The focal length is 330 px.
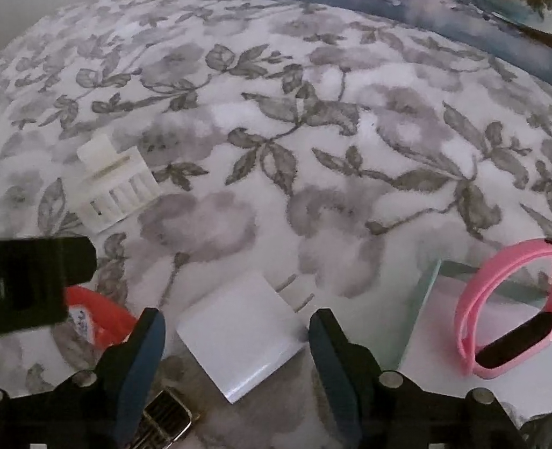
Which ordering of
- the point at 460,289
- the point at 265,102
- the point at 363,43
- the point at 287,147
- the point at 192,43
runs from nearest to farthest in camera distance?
the point at 460,289 < the point at 287,147 < the point at 265,102 < the point at 363,43 < the point at 192,43

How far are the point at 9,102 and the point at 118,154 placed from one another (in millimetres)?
266

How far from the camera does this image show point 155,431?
110 millimetres

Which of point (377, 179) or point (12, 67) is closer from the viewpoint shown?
point (377, 179)

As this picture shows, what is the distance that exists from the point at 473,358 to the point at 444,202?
90 mm

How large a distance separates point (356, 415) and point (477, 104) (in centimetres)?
24.7

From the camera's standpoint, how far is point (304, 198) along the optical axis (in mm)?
180

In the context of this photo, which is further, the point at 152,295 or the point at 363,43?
the point at 363,43

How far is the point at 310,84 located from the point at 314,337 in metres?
0.188

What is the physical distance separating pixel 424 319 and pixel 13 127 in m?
0.386

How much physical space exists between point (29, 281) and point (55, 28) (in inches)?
23.13

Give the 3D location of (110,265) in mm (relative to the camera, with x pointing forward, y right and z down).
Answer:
(167, -91, 23)

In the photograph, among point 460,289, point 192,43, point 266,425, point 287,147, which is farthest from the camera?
point 192,43

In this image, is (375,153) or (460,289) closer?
(460,289)

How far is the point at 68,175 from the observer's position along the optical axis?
0.204m

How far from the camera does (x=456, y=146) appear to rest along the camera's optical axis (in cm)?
19.2

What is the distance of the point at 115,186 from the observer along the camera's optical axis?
161 mm

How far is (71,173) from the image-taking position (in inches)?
8.08

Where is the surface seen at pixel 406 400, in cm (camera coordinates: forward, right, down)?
(6.8, 3.3, 4.2)

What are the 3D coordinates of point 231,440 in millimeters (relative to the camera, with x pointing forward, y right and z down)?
(121, -17, 93)

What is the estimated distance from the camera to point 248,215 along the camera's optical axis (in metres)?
0.178

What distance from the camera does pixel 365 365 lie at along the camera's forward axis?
0.274 feet

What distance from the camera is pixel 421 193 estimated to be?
176 mm
